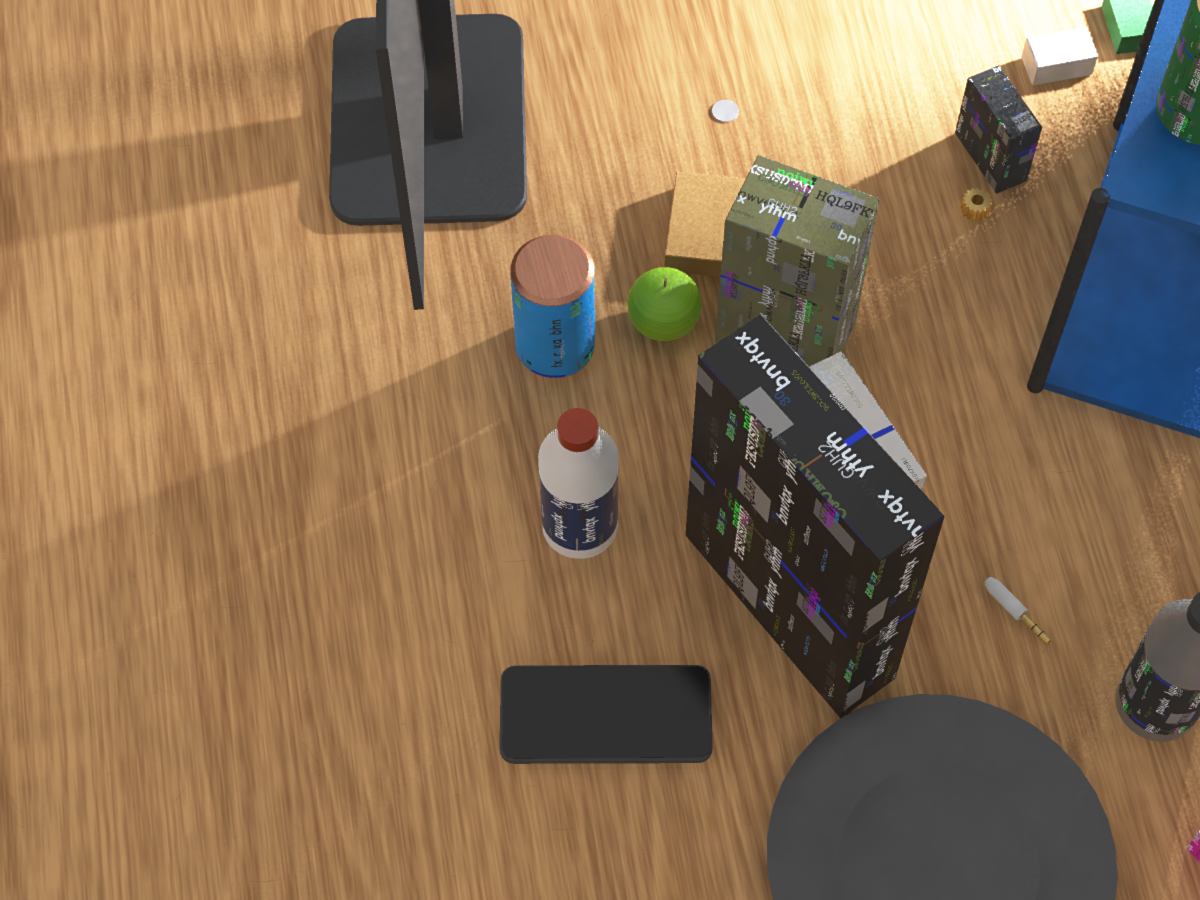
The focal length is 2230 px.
The estimated depth of the monitor at (455, 121) from the camera is 1.92 m.
The estimated depth of the plug at (1014, 606) from the camera is 1.73 m.
The estimated depth of the box at (806, 515) from the camera is 1.52 m.
The estimated depth of the gear at (980, 205) from the camera is 1.90 m.
The estimated depth of the point at (170, 866) from the camera is 1.65 m.
The estimated depth of the point at (41, 640) from the camera is 1.74 m.
